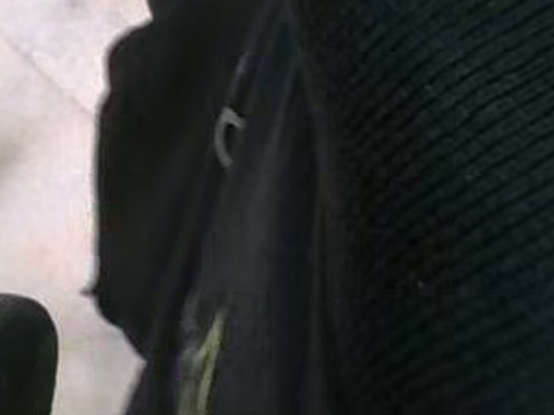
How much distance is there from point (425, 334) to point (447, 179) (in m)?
0.012

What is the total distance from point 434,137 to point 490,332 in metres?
0.016

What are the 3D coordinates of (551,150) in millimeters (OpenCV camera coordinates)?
(22, -4, 61)

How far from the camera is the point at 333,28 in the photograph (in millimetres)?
63

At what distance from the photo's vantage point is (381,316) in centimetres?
6.1

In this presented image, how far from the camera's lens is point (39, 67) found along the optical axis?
92.9cm

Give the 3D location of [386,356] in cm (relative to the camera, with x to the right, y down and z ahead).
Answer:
(0.9, 1.2, 6.1)

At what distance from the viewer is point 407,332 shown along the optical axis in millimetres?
60

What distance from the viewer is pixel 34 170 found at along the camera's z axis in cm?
86.3

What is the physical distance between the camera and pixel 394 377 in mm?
60

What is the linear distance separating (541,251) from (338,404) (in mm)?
21

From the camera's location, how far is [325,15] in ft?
0.209

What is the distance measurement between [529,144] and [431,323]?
1.6 centimetres

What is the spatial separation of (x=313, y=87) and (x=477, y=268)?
0.021m

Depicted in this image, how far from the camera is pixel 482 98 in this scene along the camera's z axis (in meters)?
0.059

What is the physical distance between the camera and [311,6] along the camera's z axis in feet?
0.213

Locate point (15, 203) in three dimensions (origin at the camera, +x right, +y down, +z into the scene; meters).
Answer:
(-0.301, -0.005, 0.838)
